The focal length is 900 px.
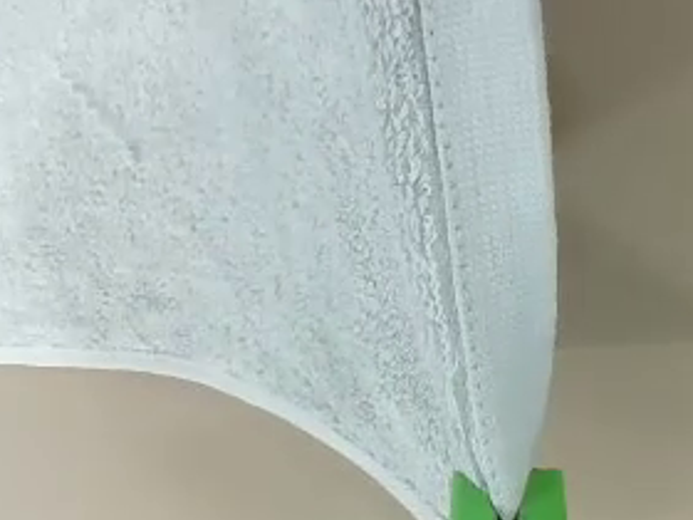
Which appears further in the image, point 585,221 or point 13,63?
point 13,63

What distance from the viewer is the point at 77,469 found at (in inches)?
13.11

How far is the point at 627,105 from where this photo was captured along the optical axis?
221mm

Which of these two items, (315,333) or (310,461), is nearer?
(315,333)

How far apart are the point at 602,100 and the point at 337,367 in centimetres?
11.0

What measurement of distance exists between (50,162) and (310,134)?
3.62 inches

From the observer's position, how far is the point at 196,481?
0.312 m

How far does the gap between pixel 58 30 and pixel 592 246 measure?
0.171 meters

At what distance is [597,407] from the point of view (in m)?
0.251

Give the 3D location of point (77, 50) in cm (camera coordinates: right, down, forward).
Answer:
(-8.3, -6.3, 26.1)

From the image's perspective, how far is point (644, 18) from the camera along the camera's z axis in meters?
0.212

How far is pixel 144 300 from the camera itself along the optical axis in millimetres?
283

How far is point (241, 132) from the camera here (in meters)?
0.250

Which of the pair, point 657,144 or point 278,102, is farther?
point 278,102

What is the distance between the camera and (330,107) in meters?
0.238

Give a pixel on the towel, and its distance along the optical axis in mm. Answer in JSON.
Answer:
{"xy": [169, 50], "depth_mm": 250}

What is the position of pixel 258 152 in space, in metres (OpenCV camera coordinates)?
(-0.025, -0.030, 0.251)

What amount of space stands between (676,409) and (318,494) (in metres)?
0.122
